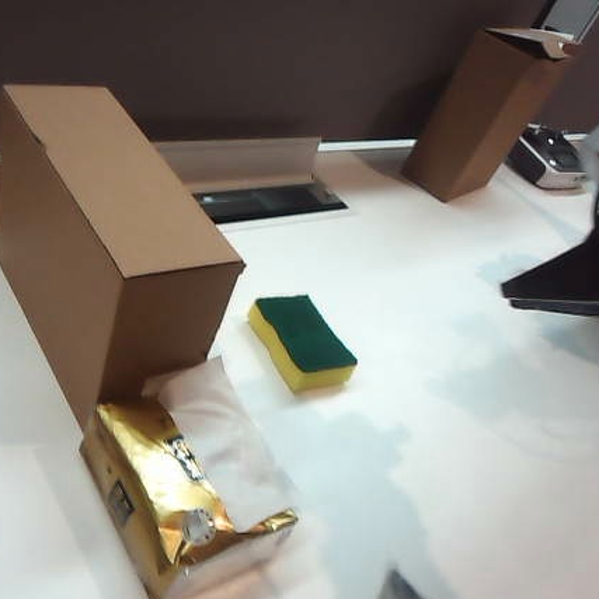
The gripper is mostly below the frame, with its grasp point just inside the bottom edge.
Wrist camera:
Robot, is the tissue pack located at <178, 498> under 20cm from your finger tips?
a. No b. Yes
a
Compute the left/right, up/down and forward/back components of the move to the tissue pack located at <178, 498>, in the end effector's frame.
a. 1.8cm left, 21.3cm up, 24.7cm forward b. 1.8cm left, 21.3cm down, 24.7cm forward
b
